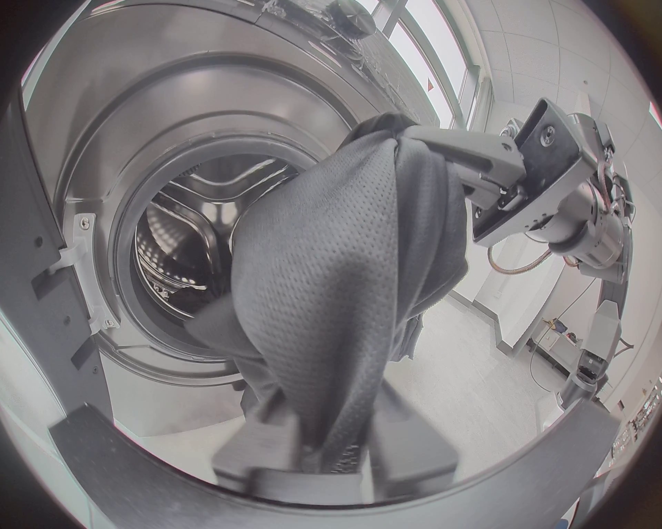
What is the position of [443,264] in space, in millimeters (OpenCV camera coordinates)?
(52, 1, 73)

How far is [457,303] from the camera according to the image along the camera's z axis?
187.0 cm

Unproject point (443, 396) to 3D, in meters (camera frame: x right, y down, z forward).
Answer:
(0.526, 0.619, 0.619)

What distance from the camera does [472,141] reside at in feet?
0.21

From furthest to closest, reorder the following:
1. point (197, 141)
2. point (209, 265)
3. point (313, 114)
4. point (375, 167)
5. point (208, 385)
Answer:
point (209, 265) → point (208, 385) → point (313, 114) → point (197, 141) → point (375, 167)

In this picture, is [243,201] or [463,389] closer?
[243,201]

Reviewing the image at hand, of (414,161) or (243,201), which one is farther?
(243,201)

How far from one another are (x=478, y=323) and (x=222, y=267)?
2.33 m

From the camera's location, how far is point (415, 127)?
0.256ft

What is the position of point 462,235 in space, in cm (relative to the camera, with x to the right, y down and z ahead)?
(6.0, -1.3, 7.0)

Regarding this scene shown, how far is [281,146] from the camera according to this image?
0.15m

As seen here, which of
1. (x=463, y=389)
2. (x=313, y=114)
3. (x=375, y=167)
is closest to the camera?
(x=375, y=167)

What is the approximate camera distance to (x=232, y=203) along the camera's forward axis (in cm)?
38.6

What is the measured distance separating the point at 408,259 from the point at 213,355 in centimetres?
29.9

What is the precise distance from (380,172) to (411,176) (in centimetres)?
1.5

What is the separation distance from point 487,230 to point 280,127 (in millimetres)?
203

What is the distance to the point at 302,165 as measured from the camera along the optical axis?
0.576 feet

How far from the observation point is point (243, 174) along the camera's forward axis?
378 mm

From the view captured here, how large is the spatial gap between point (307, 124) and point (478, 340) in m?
1.89

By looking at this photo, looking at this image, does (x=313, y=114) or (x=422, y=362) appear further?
(x=422, y=362)

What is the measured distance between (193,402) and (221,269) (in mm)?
333

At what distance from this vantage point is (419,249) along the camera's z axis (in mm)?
66

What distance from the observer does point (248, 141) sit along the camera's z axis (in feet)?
0.43
